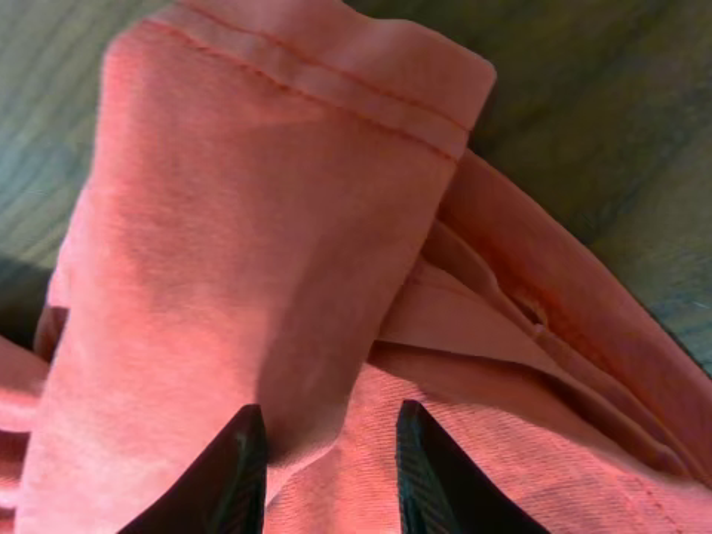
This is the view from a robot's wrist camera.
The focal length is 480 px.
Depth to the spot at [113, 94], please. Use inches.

3.4 inches

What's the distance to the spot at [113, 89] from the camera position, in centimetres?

8.6 centimetres

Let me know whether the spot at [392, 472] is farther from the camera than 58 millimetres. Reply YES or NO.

YES

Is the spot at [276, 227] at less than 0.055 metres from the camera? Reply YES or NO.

NO

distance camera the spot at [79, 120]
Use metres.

0.131 metres

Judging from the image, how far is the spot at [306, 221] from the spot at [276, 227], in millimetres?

6 millimetres

